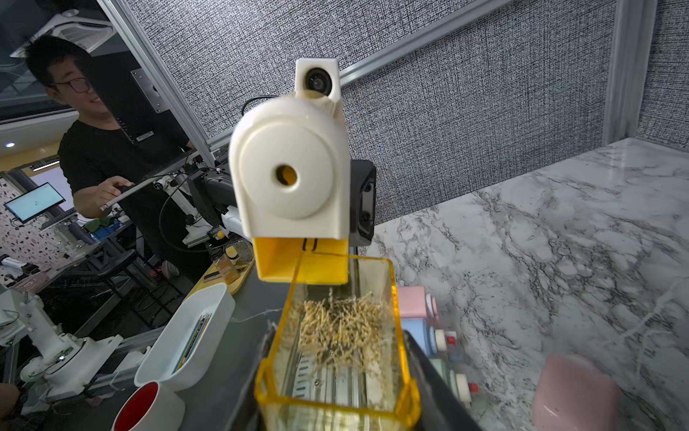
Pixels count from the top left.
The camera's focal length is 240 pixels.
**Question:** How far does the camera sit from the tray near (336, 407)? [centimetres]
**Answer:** It's roughly 7 centimetres from the lens.

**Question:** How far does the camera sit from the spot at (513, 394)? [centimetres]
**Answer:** It's roughly 31 centimetres from the lens.

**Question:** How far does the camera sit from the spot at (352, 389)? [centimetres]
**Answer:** It's roughly 8 centimetres from the lens.

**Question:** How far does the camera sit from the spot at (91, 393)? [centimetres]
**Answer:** It's roughly 65 centimetres from the lens.

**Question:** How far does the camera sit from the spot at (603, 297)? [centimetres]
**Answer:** It's roughly 36 centimetres from the lens.

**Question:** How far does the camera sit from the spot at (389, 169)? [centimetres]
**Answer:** It's roughly 73 centimetres from the lens.

